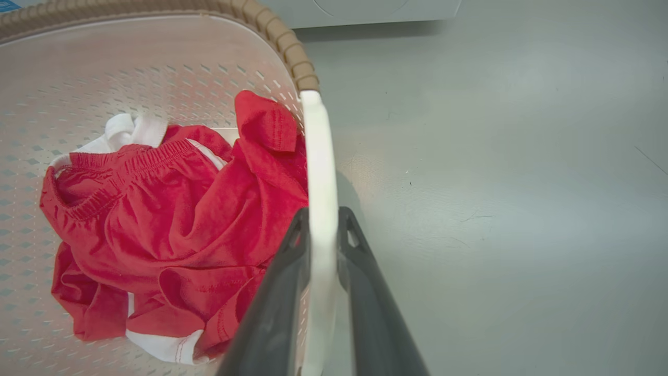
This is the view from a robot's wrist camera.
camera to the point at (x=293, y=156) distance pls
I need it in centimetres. Approximately 19 cm
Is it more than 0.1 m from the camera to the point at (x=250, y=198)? Yes
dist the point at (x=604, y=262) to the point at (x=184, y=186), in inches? Approximately 14 in
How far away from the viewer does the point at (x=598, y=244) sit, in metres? Approximately 0.21 m
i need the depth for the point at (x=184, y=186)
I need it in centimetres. Approximately 19 cm
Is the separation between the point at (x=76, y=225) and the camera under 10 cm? No
